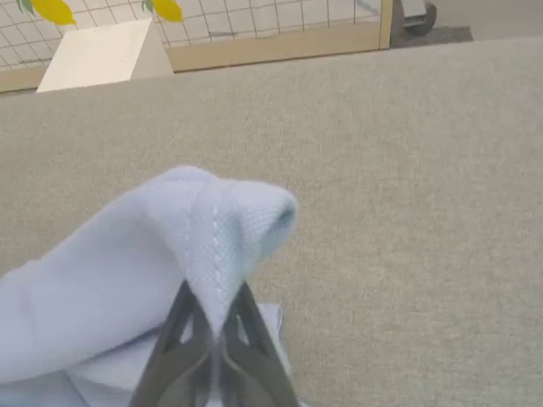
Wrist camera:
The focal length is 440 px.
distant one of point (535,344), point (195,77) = Point (195,77).
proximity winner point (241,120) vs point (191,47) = Point (241,120).
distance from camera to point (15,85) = 106.0 centimetres.
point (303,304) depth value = 29.0 centimetres.
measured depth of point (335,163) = 35.1 centimetres.
